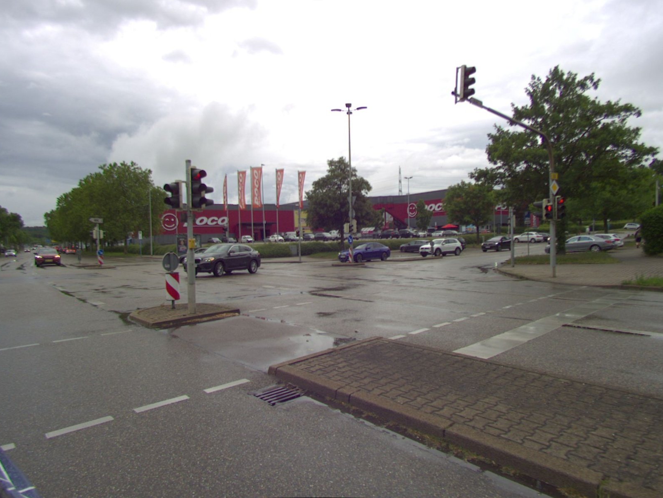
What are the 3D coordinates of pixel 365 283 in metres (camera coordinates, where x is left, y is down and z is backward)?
(-1.21, 1.20, -14.93)

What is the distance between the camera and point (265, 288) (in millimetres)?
13947

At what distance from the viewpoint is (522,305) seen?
9.31m

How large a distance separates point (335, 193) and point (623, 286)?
93.0 feet

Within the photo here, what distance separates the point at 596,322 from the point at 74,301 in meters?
12.5

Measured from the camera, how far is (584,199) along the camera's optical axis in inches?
989

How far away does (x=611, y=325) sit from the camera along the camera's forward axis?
6.93 m

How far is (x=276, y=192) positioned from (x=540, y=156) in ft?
91.9

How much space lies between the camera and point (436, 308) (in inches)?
357

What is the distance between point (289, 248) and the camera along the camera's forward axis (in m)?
42.9

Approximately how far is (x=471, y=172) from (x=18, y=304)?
78.1ft

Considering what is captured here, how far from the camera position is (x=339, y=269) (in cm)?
2393

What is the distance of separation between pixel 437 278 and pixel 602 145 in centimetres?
1295

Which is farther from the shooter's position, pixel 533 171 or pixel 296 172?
pixel 296 172

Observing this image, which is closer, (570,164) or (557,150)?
(557,150)

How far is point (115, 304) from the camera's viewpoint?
10.8m

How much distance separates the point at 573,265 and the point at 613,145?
6.86m

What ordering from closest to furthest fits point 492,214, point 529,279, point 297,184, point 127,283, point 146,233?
point 529,279
point 127,283
point 297,184
point 492,214
point 146,233

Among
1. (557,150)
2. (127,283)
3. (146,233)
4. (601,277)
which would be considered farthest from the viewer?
(146,233)

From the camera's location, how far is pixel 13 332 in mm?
7273

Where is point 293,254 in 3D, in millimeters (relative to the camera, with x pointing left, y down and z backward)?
(3930, 571, -42986)

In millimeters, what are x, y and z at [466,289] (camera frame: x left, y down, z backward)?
(-4119, 1188, -12800)

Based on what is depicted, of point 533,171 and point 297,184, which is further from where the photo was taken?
point 297,184
